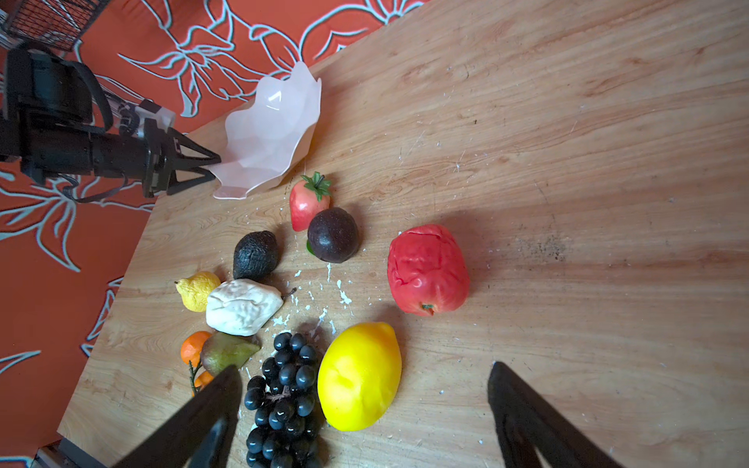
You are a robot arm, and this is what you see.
### Relative to my gripper, is the red wrinkled fruit near (427, 272) on the left or the right?
Right.

### Sideways distance, fingertips to the smooth yellow lemon near (196, 286)?
Left 10.3 in.

### What is the current distance between the fingertips and the large lemon near (360, 367)?
5.1 in.

### Estimate the camera's range to the red wrinkled fruit near (427, 272).
8.0 in.

